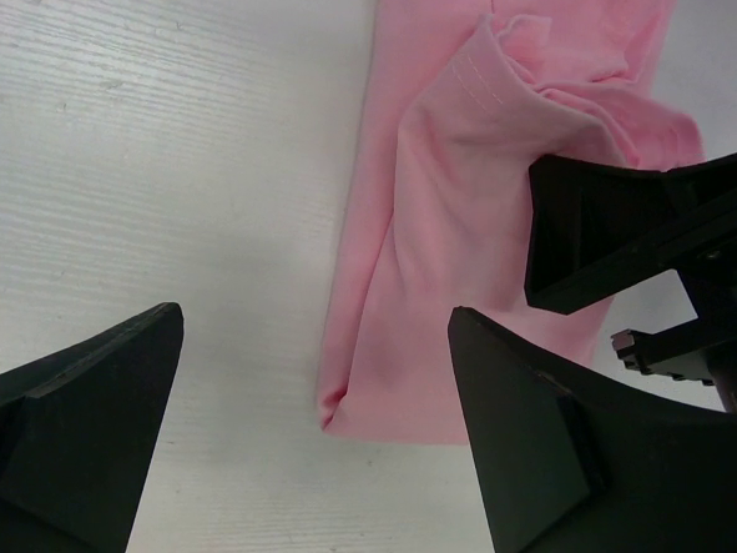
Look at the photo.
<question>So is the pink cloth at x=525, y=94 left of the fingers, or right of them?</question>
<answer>right</answer>
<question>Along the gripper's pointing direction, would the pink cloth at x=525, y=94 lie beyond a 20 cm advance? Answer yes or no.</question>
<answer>no</answer>
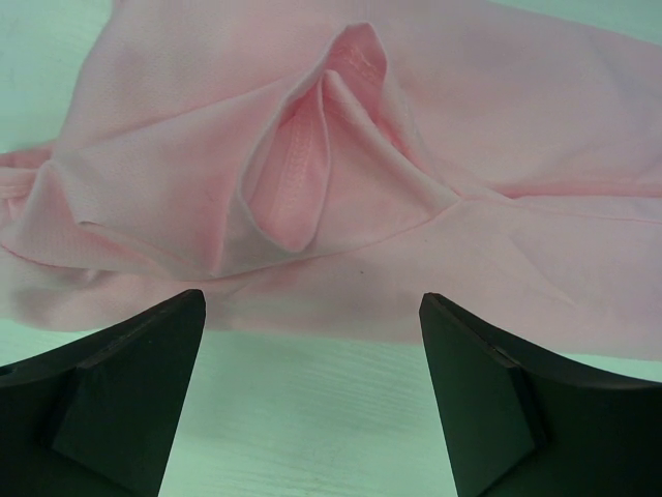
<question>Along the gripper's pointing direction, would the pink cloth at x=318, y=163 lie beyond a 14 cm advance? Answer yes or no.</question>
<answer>no</answer>
